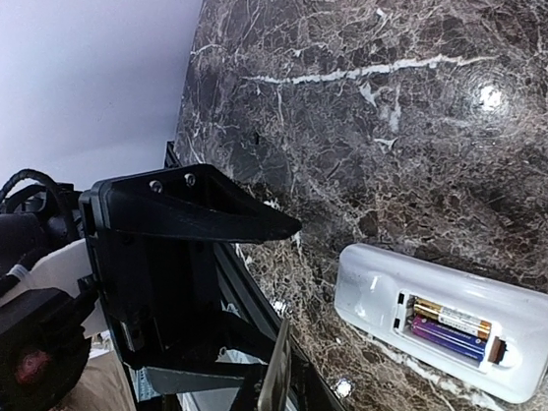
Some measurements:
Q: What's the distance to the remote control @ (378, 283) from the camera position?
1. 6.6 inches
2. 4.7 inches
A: 1. 6.6 inches
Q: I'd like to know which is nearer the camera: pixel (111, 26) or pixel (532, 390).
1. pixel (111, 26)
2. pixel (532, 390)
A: 2. pixel (532, 390)
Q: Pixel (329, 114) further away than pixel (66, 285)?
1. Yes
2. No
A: 1. Yes
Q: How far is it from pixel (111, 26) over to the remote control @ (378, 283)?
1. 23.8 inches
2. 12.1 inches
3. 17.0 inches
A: 1. 23.8 inches
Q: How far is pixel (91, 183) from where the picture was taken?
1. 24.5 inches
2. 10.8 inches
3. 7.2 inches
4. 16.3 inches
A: 1. 24.5 inches
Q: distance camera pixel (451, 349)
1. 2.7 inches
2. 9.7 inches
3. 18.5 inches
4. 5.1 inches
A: 4. 5.1 inches
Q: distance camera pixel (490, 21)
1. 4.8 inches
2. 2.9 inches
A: 1. 4.8 inches
